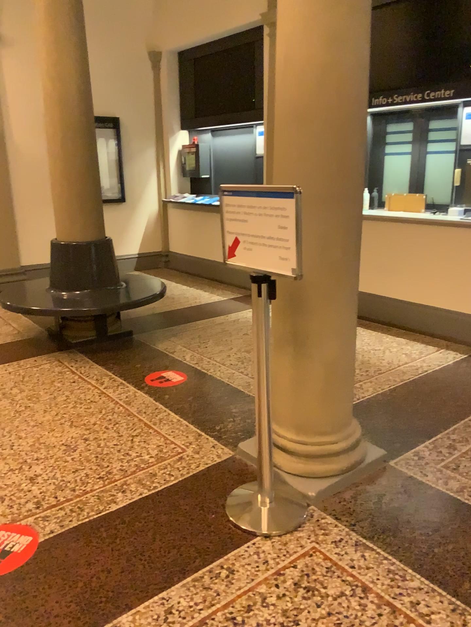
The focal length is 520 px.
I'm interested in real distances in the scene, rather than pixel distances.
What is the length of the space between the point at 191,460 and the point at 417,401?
149 centimetres

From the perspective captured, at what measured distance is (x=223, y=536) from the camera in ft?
6.78

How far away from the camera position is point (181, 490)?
2.38 metres

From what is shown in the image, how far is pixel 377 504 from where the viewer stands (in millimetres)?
2248

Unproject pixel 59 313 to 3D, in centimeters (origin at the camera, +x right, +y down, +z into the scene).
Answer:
(-133, 5, 395)

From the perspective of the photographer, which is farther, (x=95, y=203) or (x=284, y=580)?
(x=95, y=203)

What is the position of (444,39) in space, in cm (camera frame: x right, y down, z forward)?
(176, -225, 437)

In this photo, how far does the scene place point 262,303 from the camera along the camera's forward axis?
2.28 m

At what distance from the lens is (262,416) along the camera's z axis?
90.8 inches

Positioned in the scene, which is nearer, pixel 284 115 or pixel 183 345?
pixel 284 115

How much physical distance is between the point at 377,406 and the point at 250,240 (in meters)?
1.71

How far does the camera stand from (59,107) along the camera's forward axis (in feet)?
13.2

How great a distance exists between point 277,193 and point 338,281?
0.60 meters

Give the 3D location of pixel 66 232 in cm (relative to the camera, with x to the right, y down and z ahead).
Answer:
(-138, -61, 426)

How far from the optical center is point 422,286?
4621 mm

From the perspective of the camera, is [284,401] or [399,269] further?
[399,269]

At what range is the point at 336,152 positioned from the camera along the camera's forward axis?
2.07 meters

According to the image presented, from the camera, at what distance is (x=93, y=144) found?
14.0ft

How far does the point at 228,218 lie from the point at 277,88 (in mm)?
561

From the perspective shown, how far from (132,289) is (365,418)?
2.22 metres

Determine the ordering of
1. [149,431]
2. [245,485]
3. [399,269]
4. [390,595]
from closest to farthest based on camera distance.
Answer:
[390,595] → [245,485] → [149,431] → [399,269]

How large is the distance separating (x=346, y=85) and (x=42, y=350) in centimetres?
322

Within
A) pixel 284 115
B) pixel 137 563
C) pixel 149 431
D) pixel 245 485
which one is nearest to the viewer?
pixel 137 563
